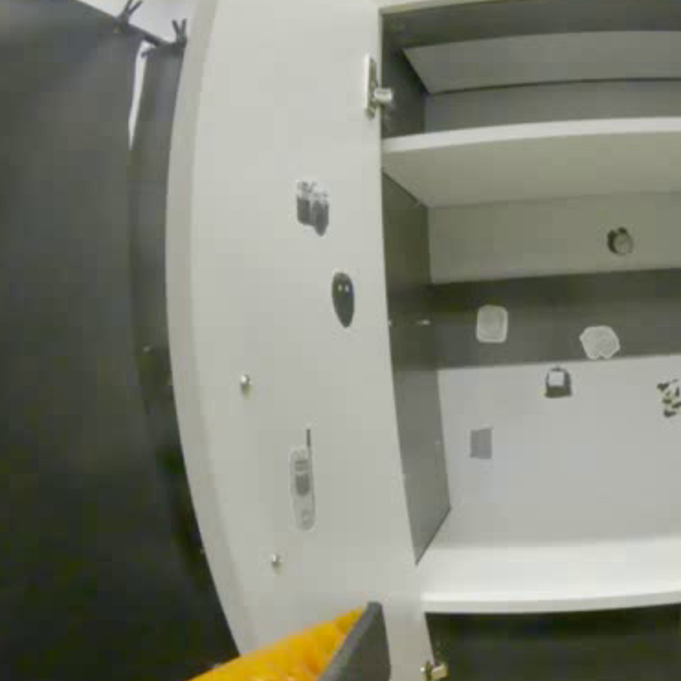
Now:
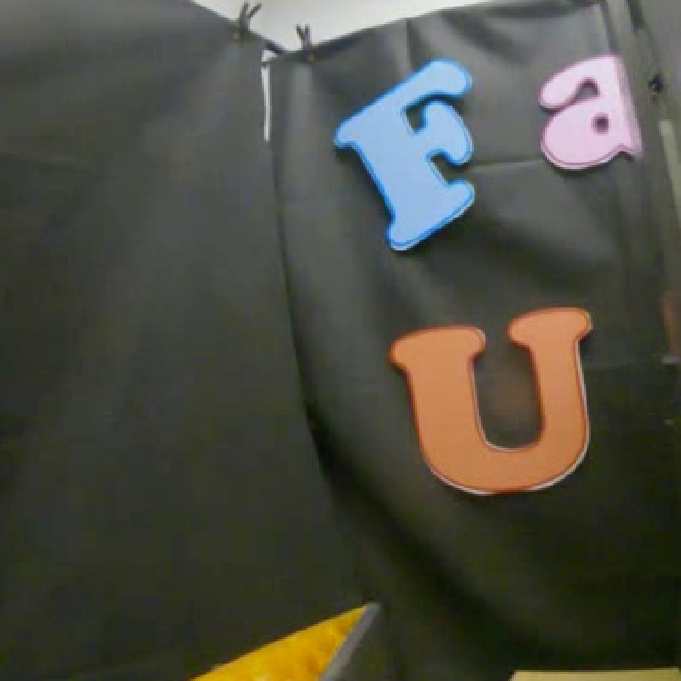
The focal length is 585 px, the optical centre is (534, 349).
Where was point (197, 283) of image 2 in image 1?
[58, 258]
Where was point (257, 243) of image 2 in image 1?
[115, 221]
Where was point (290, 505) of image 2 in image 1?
[127, 459]
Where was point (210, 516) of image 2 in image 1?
[55, 463]
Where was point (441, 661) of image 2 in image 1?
hidden
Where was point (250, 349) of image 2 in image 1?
[99, 317]
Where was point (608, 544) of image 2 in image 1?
hidden
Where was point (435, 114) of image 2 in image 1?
hidden
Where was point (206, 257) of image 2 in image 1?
[68, 235]
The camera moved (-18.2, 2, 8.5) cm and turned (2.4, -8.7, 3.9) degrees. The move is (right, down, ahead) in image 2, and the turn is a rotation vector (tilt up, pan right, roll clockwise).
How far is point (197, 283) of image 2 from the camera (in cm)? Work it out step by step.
In image 1: (58, 258)
Lens distortion: too large to triangulate
Depth by eye ≈ 74.3 cm
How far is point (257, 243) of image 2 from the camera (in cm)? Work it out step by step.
In image 1: (115, 221)
Lens distortion: too large to triangulate
Depth by eye ≈ 86.2 cm
